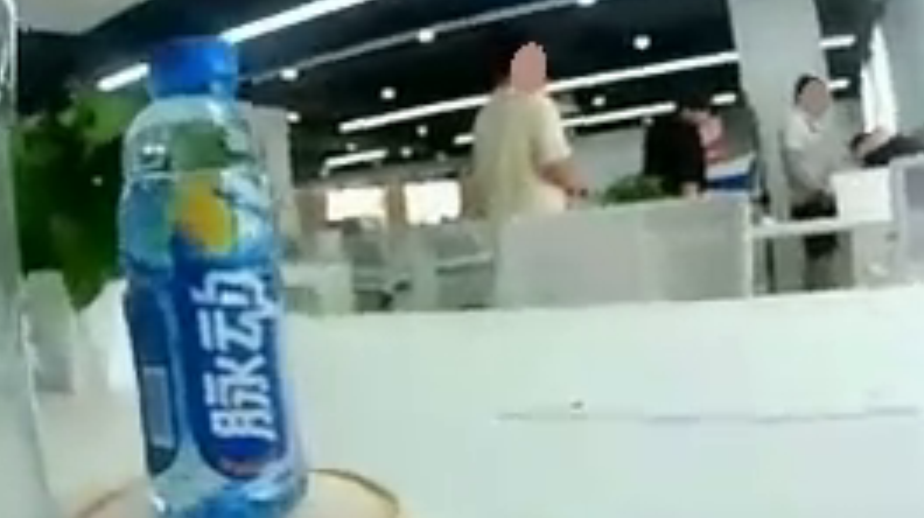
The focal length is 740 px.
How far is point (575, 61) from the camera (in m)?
5.342
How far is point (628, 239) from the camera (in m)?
1.220
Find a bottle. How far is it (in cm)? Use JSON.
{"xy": [204, 295], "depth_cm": 27.6}
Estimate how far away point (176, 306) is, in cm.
27.6
